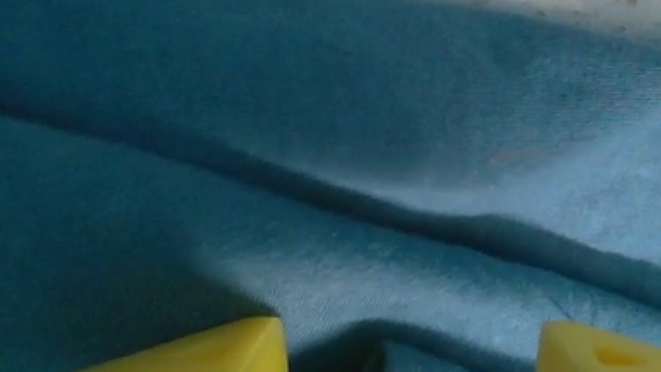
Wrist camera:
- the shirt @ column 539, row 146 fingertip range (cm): 4.4
